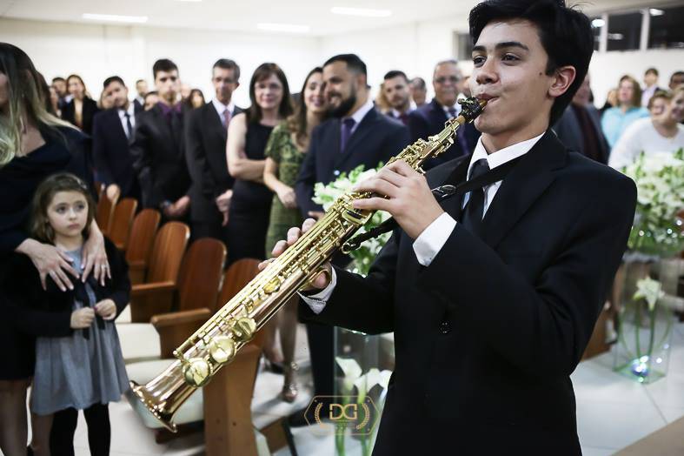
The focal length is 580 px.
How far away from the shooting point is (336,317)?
1.29 metres

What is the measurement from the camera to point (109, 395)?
7.22ft

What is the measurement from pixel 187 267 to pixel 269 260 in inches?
79.9

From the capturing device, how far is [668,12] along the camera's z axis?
32.6ft

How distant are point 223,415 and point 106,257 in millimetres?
788

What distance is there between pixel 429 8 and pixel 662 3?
13.5 ft

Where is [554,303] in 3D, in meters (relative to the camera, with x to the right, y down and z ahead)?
(0.39, 0.14, 1.05)

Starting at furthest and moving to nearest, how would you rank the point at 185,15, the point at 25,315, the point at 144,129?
the point at 185,15 > the point at 144,129 > the point at 25,315

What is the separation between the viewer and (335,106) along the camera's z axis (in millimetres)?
3336

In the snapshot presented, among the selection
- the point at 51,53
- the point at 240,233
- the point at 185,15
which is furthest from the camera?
the point at 185,15

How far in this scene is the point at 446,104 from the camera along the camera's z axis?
446 cm

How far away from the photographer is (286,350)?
11.2 ft

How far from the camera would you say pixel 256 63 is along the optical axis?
11109 millimetres

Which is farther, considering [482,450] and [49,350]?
[49,350]

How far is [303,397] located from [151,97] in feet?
12.0

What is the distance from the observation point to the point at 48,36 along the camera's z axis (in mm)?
2721

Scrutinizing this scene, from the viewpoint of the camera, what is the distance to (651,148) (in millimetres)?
4574

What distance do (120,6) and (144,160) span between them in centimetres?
166

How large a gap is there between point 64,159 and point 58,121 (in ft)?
0.49

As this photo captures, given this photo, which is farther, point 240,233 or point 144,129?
point 144,129

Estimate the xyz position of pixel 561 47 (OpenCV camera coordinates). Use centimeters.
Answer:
(45, -37, 118)

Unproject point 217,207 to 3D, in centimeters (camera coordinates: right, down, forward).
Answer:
(-96, -16, 444)

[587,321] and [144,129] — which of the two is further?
[144,129]
